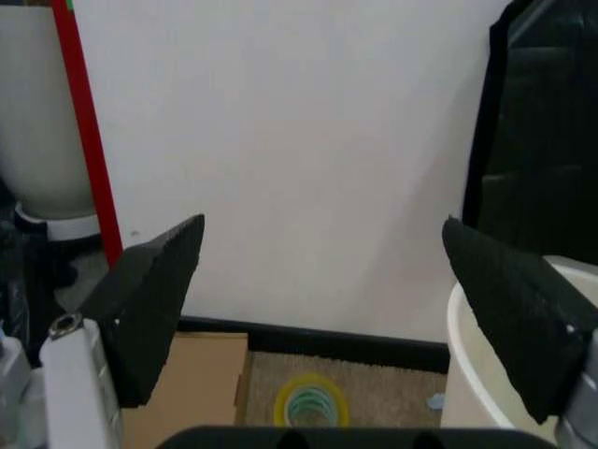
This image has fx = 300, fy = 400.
Camera-to-point at [322, 141] range, in m? Answer in JSON. Answer: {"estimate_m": 0.477}
So how far away from us is the point at [440, 45] in this picture, in m? Answer in JSON. Answer: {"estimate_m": 0.413}
From where the camera stands, is the point at [35, 70] or the point at [259, 75] closer? Answer in JSON. Answer: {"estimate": "point at [259, 75]"}
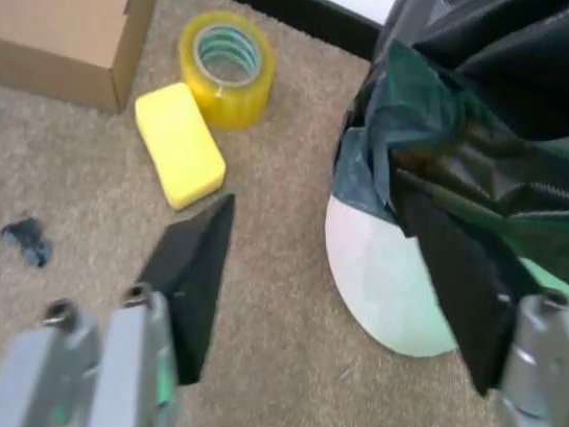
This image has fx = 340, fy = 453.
Camera-to-point at [323, 371] range, in m? Answer in JSON. Answer: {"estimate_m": 0.359}
So how far away from us is the point at [375, 14] in this picture, in m? Answer in JSON. Answer: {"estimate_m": 0.519}
From where the camera stands, is the point at [341, 14] or the point at [9, 321] closer? Answer in JSON. Answer: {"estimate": "point at [9, 321]"}
